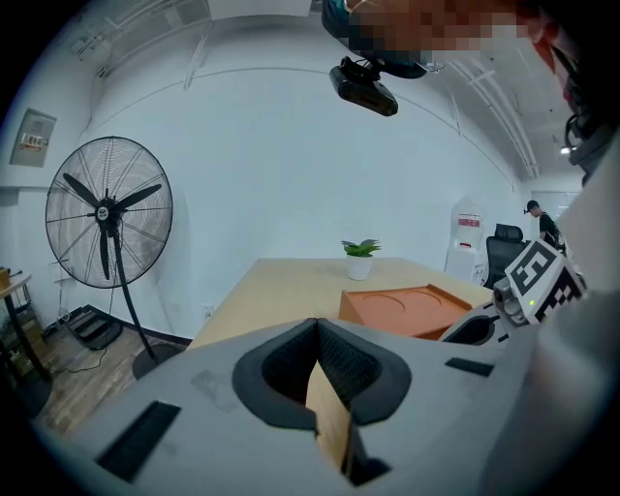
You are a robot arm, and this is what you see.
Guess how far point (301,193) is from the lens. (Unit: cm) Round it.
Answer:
Approx. 80 centimeters
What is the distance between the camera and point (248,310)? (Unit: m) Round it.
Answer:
Approx. 0.32 meters
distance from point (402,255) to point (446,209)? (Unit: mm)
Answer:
Approx. 637 millimeters
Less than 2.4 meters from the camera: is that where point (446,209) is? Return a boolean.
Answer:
True
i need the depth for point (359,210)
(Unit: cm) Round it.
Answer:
Approx. 87 centimeters
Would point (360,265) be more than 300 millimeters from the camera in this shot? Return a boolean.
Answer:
True
